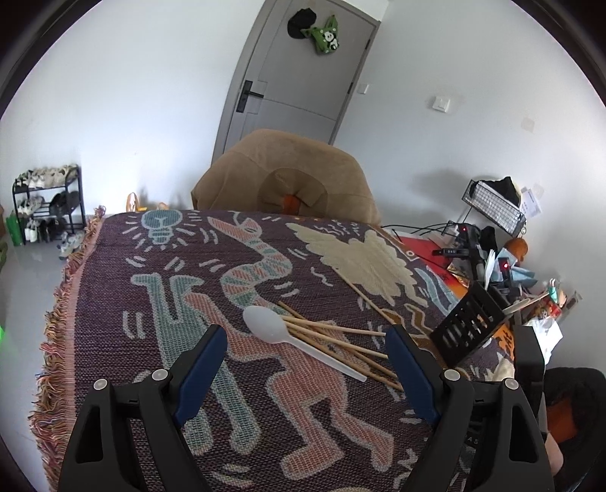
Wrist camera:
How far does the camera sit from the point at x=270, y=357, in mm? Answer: Approx. 226 mm
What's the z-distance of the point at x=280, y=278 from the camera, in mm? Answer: Approx. 333 mm
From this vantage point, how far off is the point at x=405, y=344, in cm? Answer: Approx. 9.3 cm
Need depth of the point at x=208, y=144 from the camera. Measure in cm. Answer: Approx. 131.5 cm
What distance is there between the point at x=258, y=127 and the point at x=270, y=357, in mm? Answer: Approx. 1570 mm
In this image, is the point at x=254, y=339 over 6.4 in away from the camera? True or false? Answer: True
